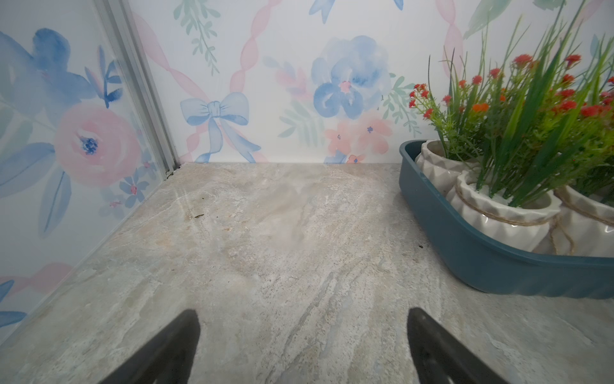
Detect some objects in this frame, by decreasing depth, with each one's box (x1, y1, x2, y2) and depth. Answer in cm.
1. white ceramic pot: [415, 140, 479, 196]; 28.9 cm
2. white ceramic pot: [446, 171, 561, 252]; 20.4 cm
3. blue plastic tray: [399, 140, 614, 299]; 19.3 cm

